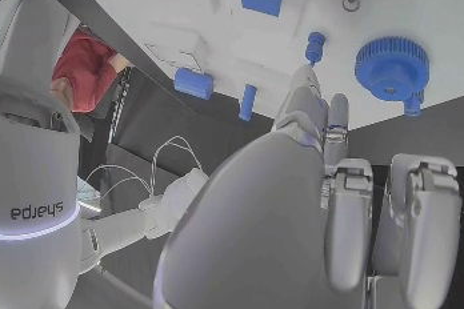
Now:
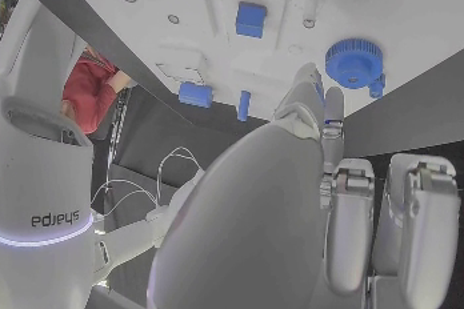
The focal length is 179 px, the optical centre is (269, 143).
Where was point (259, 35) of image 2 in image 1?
[275, 12]
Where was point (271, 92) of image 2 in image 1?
[281, 90]
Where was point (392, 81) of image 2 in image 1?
[429, 97]
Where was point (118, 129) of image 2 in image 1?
[118, 109]
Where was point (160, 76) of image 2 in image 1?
[155, 59]
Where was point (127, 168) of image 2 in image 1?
[126, 149]
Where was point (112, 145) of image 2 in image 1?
[113, 124]
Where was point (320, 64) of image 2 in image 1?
[348, 64]
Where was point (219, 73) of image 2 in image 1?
[220, 61]
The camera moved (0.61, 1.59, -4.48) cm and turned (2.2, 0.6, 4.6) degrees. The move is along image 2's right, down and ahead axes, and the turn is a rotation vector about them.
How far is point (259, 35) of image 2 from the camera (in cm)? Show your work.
In image 1: (275, 12)
Lens distortion: too large to triangulate
Depth ≈ 13.3 cm
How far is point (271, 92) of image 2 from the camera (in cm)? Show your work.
In image 1: (281, 90)
Lens distortion: too large to triangulate
Depth ≈ 26.2 cm
